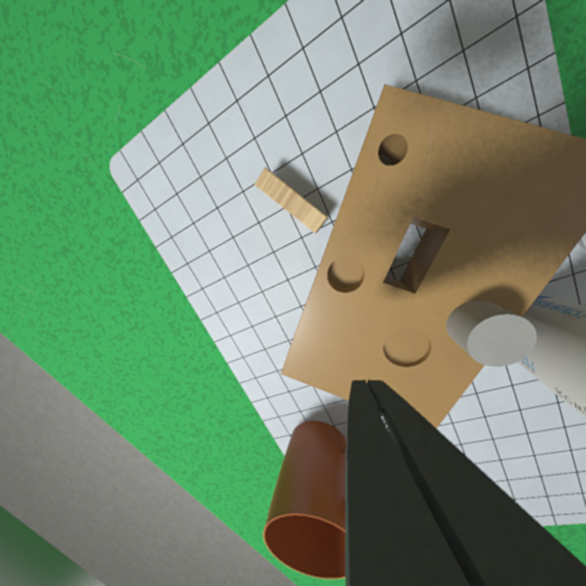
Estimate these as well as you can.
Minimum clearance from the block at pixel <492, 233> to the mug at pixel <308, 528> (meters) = 0.032
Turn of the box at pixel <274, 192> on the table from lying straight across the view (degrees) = 37
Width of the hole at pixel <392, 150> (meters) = 0.016
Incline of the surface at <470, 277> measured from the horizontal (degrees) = 0
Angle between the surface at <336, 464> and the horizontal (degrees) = 85
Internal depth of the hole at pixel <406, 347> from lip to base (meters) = 0.005
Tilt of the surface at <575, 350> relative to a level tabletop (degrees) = 88
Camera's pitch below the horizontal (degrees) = 70
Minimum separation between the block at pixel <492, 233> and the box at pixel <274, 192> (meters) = 0.006
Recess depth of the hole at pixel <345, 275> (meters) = 0.012
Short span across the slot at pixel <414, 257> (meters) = 0.022
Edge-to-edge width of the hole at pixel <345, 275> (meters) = 0.025
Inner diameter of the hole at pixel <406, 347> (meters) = 0.032
